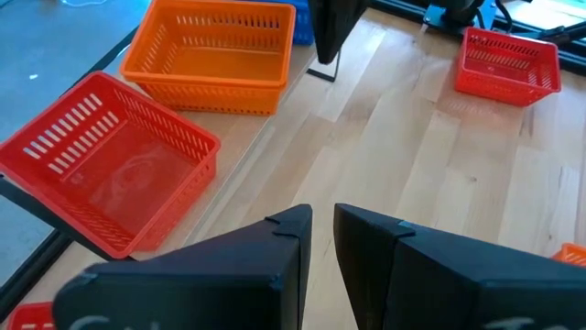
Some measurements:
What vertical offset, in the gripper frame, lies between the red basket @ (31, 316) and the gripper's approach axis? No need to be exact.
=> 20cm down
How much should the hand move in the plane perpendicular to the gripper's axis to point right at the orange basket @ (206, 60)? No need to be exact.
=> 11cm to the left, 6cm up
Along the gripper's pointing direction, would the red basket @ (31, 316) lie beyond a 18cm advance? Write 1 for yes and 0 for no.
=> 0
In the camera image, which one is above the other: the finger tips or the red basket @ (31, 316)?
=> the finger tips
